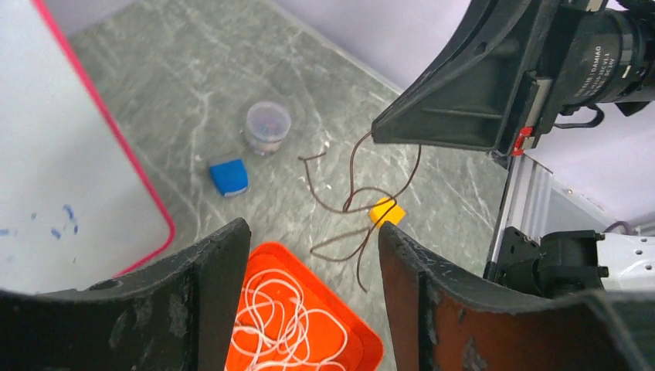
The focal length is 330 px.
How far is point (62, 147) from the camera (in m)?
0.265
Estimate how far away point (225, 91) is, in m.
0.514
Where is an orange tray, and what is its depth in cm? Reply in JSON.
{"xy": [287, 263], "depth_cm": 40.3}
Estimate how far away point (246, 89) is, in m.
0.528
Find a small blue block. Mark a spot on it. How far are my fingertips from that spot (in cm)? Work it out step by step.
Where the fingertips would meet: pixel (312, 226), depth ≈ 14.9 cm
Small blue block: pixel (228, 174), depth ≈ 43.3 cm
Forward = object depth - fingertip depth = 43.3 - 14.9 = 28.4 cm
Right of the fingertips ≈ -12.2 cm
Down from the fingertips ≈ -3.5 cm
Straight-line distance = √(forward² + right² + down²) = √(28.4² + (-12.2)² + (-3.5)²) = 31.1 cm
